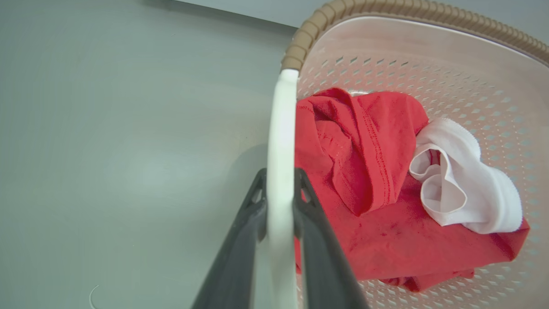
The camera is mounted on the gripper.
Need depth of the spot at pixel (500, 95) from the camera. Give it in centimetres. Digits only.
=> 21.0
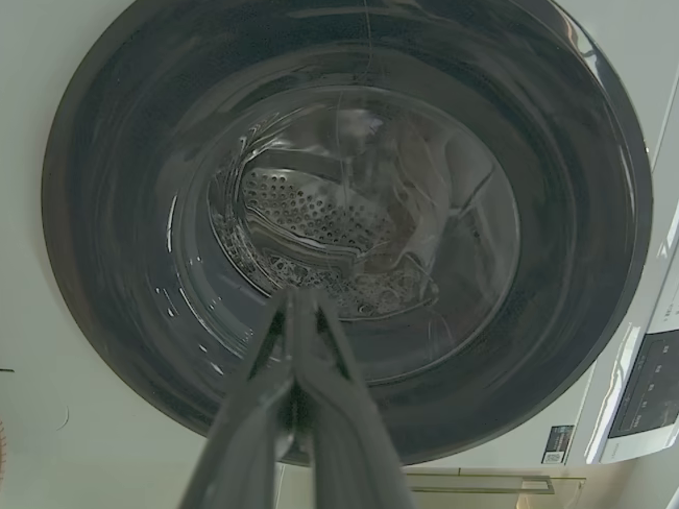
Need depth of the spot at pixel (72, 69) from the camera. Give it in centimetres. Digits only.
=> 35.8
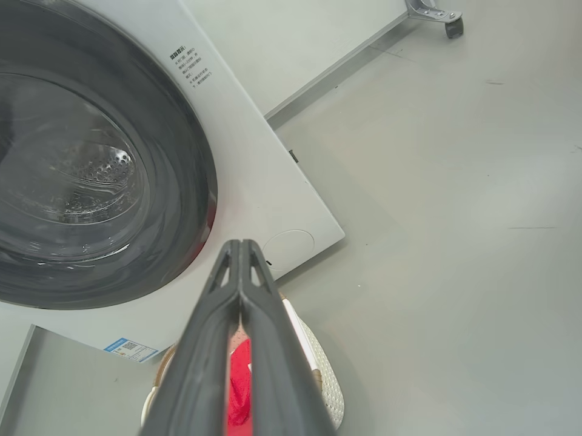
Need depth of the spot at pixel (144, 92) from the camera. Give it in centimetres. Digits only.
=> 36.1
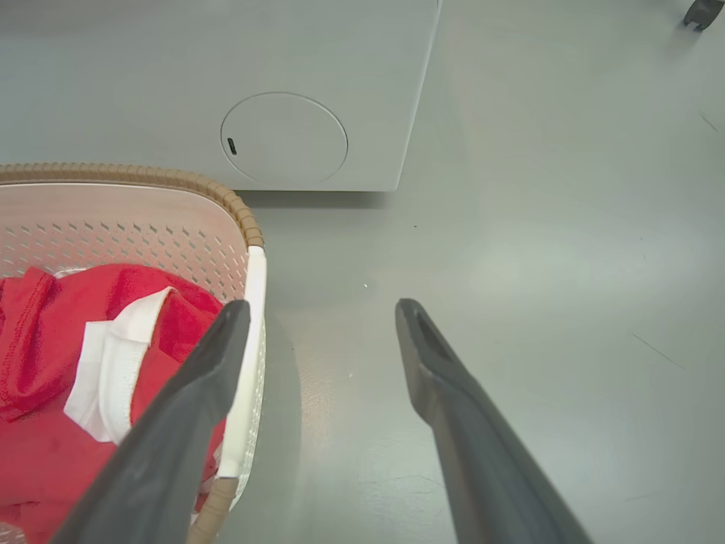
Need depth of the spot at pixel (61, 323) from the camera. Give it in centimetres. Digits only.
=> 24.6
